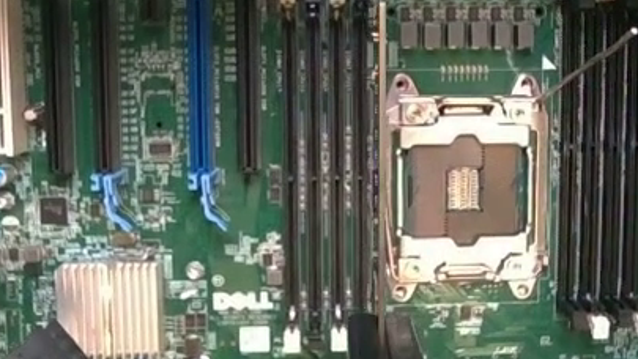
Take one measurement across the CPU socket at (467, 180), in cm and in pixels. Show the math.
True size ~ 8.3 cm
Endpoints: (467, 98), (467, 282)
Size in pixels = 282 - 98 = 184 px
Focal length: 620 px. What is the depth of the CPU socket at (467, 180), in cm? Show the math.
Depth = focal length * true size / size in pixels = 620 * 8.3 / 184 = 28.0 cm
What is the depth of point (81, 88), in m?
0.272
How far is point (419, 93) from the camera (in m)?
0.279
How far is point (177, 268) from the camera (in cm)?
27.9
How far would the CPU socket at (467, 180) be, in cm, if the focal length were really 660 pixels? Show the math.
Depth = focal length * true size / size in pixels = 660 * 8.3 / 184 = 29.8 cm
